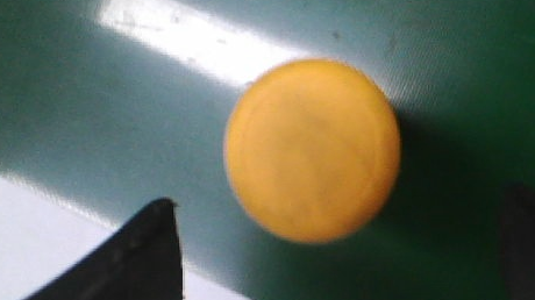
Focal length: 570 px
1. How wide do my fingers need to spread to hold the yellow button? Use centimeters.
4 centimeters
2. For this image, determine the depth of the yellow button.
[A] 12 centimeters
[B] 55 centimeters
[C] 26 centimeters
[A] 12 centimeters
